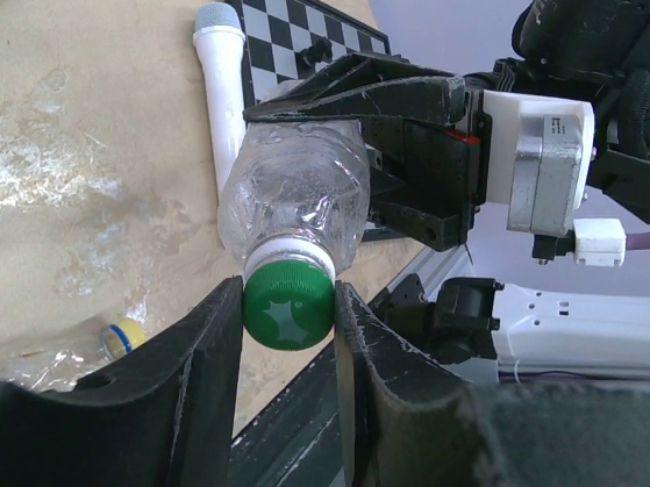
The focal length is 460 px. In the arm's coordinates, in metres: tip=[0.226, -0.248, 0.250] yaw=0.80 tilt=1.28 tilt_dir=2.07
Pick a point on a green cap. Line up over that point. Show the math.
Green cap: pixel (287, 300)
Spot straight below the gripper: (286, 286)
Offset right in the picture ≈ -0.007 m
Offset up in the picture ≈ -0.006 m
Picture right, in the arm's axes = (cos(yaw), sin(yaw)) = (cos(0.80), sin(0.80)) = (0.697, 0.717)
Picture up, in the arm's axes = (-sin(yaw), cos(yaw)) = (-0.717, 0.697)
Move = offset right · picture right + offset up · picture up = -0.007 · (0.697, 0.717) + (-0.006) · (-0.717, 0.697) = (-0.001, -0.009) m
Goal = tip + move = (0.226, -0.248) + (-0.001, -0.009) = (0.225, -0.257) m
Distance to move = √((-0.001)² + (-0.009)²) = 0.009 m
Already lined up (within 0.02 m)? 0.009 < 0.02, so yes
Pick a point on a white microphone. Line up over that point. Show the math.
White microphone: pixel (218, 34)
Spot straight below the gripper: (286, 286)
Offset right in the picture ≈ 0.087 m (measured in the arm's xy plane; from this camera angle, the point appears left of the landing spot)
Offset up in the picture ≈ 0.263 m
Picture right, in the arm's axes = (cos(yaw), sin(yaw)) = (cos(0.80), sin(0.80)) = (0.697, 0.717)
Picture up, in the arm's axes = (-sin(yaw), cos(yaw)) = (-0.717, 0.697)
Move = offset right · picture right + offset up · picture up = 0.087 · (0.697, 0.717) + 0.263 · (-0.717, 0.697) = (-0.128, 0.246) m
Goal = tip + move = (0.226, -0.248) + (-0.128, 0.246) = (0.098, -0.002) m
Distance to move = √((-0.128)² + 0.246²) = 0.277 m
Already lined up (within 0.02 m)? 0.277 ≥ 0.02, so no
